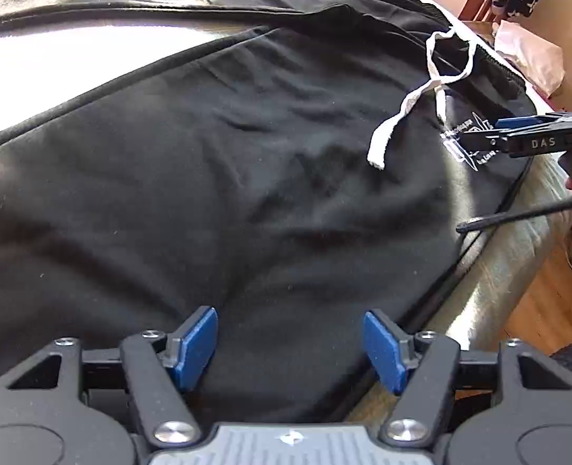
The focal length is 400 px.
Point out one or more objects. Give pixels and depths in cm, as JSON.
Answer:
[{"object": "black trousers", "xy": [169, 195], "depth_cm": 22.1}]

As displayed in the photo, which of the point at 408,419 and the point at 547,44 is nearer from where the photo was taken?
the point at 408,419

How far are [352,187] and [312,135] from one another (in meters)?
0.054

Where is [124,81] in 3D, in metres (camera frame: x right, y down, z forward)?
(-0.120, -0.111, 0.259)

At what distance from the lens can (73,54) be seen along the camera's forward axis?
27.6 centimetres

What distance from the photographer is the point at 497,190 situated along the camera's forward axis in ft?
1.064

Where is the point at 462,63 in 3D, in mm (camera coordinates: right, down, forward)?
(236, -226, 455)

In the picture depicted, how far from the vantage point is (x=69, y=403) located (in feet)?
0.203

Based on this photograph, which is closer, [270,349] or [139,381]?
[139,381]

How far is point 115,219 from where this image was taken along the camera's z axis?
0.200 meters

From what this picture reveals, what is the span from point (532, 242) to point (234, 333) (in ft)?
0.917

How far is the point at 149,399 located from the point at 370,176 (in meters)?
0.239

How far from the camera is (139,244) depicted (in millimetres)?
196

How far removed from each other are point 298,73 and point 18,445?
0.342 m

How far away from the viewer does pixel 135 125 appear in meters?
0.243

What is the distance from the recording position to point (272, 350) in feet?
0.605

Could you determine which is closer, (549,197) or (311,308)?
(311,308)

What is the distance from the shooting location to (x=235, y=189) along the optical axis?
0.775 feet
